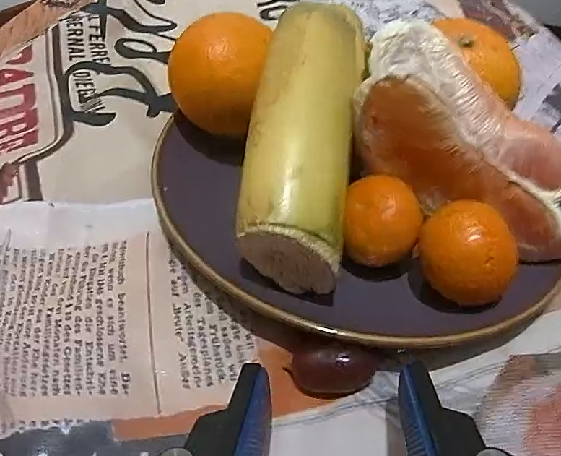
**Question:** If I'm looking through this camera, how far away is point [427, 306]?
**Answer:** Approx. 14.7 centimetres

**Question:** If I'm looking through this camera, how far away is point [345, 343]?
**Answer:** Approx. 13.5 centimetres

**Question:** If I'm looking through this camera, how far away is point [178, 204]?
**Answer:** Approx. 16.7 centimetres

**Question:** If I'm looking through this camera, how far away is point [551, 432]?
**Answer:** Approx. 11.8 centimetres

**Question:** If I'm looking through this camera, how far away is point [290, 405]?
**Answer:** Approx. 13.3 centimetres

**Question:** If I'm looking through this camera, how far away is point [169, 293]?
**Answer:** Approx. 15.5 centimetres

